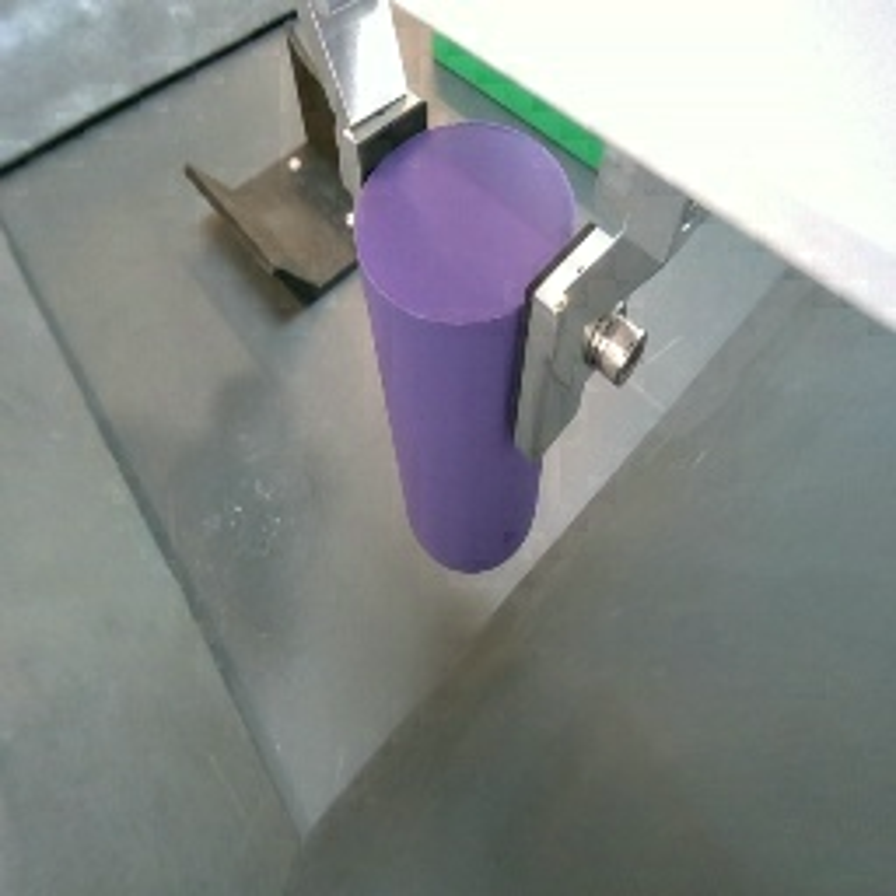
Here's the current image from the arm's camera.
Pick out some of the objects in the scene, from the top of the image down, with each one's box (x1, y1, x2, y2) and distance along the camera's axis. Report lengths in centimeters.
black metal bracket: [186, 32, 427, 301], 40.6 cm
green plastic block: [434, 35, 606, 168], 42.3 cm

